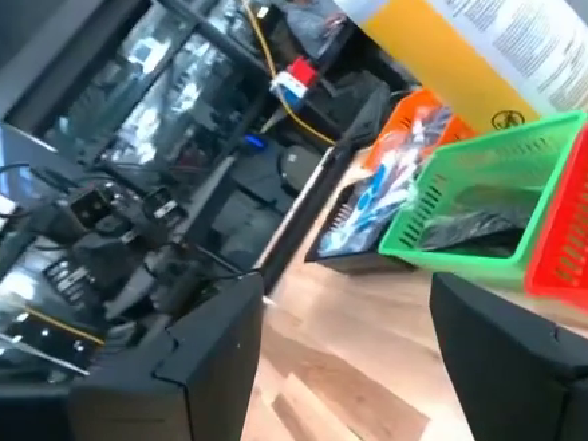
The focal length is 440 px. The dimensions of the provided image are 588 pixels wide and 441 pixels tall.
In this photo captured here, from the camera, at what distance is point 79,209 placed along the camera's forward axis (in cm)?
53.6

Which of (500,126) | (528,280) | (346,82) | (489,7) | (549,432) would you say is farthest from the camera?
(346,82)

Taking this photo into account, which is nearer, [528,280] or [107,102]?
[528,280]

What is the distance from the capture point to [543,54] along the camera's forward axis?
0.283m

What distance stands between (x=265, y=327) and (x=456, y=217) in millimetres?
384

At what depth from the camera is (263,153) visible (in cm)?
386.7

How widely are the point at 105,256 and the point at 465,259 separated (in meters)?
0.405

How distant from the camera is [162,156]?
2882 millimetres

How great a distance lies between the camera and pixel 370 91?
12.716ft

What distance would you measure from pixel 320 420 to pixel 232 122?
9.206ft

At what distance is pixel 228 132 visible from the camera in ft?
9.920

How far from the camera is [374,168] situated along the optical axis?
504mm

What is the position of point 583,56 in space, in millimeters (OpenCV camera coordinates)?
(202, -114, 291)

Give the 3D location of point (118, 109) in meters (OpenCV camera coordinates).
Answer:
(-1.052, -0.669, 2.636)

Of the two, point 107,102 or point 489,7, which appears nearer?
point 489,7

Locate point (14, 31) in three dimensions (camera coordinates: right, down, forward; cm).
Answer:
(-133.2, -90.0, 209.1)

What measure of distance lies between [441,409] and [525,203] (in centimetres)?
15.9

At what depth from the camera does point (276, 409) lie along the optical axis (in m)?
0.485

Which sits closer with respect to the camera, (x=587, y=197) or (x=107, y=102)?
(x=587, y=197)

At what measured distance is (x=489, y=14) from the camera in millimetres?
271

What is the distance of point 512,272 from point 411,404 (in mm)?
134

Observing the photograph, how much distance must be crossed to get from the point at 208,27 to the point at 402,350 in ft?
9.488

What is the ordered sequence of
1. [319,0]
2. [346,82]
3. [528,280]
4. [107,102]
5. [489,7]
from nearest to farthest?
[528,280] < [489,7] < [107,102] < [319,0] < [346,82]
